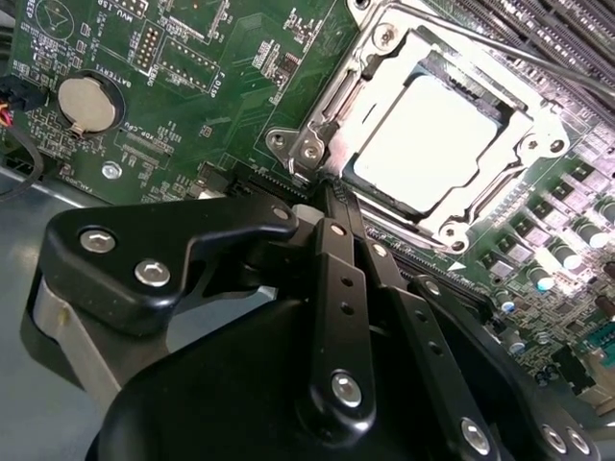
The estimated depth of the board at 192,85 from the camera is 0.139m.
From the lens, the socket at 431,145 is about 0.142m away.
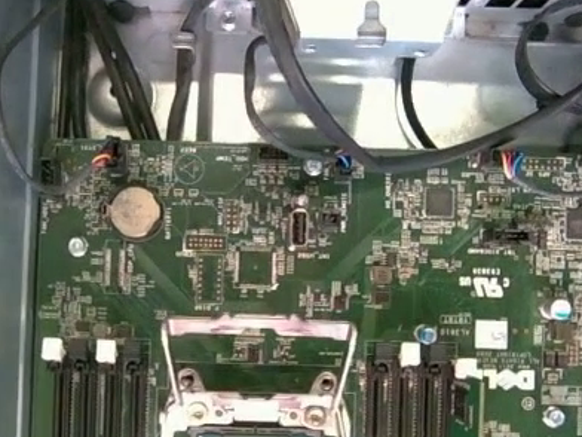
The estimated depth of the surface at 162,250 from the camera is 0.237m.
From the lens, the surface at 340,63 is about 0.266m away.
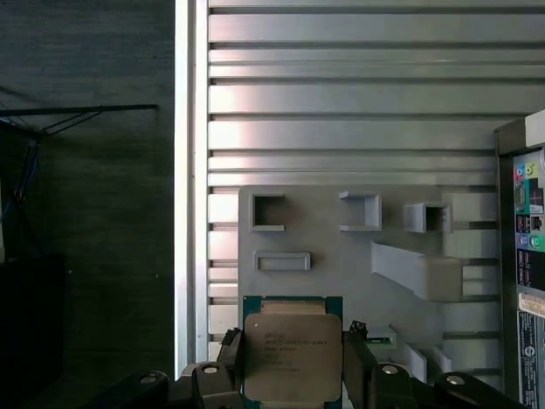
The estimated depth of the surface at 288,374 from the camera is 0.150m.
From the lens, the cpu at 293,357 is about 0.151m away.
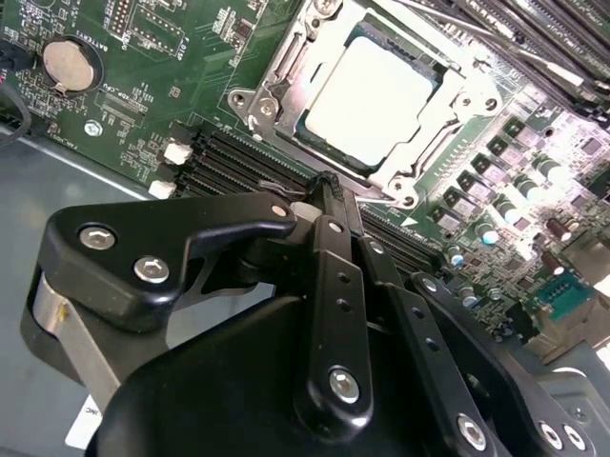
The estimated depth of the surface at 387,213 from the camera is 0.195m.
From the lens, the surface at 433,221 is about 0.196m away.
